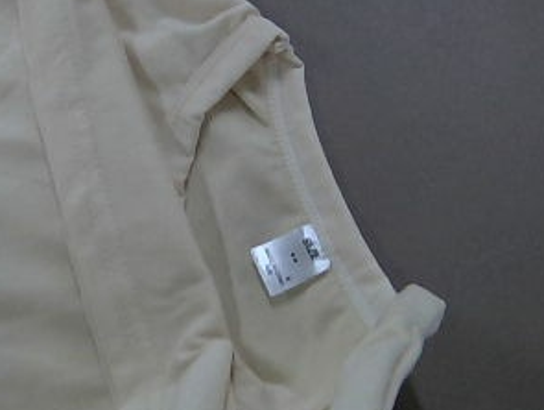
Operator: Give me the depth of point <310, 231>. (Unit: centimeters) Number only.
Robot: 33
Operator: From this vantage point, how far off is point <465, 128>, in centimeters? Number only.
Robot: 33
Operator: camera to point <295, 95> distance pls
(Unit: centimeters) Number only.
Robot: 35
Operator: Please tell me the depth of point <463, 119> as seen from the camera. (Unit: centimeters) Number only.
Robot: 33
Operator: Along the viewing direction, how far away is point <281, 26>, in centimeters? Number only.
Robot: 36
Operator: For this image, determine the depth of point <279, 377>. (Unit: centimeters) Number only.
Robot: 31
